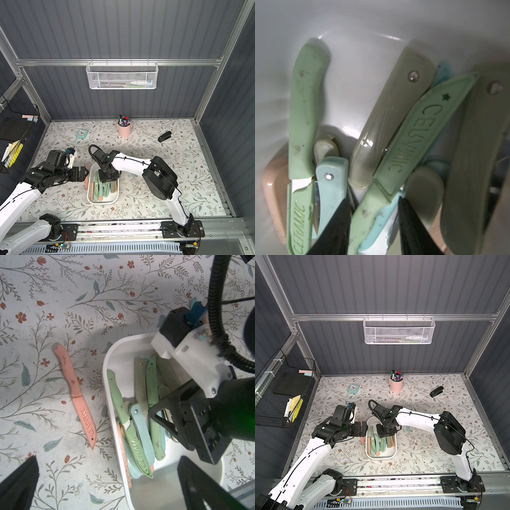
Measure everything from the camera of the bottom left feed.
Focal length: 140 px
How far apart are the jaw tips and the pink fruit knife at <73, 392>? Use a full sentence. The pink fruit knife at <73, 392> lies roughly 15 centimetres from the fingertips.
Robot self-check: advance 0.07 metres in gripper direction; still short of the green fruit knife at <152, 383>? Yes
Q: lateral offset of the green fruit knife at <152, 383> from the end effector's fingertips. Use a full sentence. The left/right gap between the gripper fingers and the green fruit knife at <152, 383> measures 8 centimetres to the right.
